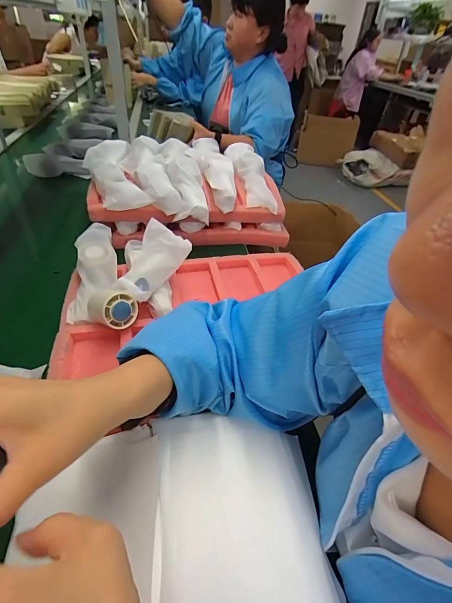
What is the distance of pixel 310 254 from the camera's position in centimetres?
151.6

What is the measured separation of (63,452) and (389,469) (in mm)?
209

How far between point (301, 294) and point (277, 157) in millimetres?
1268

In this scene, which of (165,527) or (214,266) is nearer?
(165,527)

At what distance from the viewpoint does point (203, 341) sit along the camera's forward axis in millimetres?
335

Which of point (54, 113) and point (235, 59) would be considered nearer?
point (235, 59)

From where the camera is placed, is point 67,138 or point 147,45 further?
point 147,45

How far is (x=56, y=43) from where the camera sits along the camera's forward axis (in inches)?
84.59

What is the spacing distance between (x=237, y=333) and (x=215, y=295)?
24.3 cm

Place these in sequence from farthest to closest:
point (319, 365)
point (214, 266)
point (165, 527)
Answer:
point (214, 266) → point (165, 527) → point (319, 365)

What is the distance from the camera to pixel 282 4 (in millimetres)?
1105

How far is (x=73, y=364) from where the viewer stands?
17.08 inches

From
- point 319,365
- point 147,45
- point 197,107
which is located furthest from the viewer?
point 147,45

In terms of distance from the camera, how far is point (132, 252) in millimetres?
571

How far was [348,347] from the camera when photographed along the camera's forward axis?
203 millimetres

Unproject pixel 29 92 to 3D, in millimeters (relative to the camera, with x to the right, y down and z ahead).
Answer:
(-769, -816, 1268)

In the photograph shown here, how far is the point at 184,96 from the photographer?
1696mm

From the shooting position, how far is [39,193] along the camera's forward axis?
94.6cm

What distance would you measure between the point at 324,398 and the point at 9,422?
246 mm

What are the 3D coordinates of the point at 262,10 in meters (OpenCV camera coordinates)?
(0.120, -0.965, 1.075)

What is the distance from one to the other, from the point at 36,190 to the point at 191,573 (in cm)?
101.1

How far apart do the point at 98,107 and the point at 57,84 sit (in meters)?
0.41

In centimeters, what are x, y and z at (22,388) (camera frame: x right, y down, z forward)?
(-12.5, 5.4, 20.0)
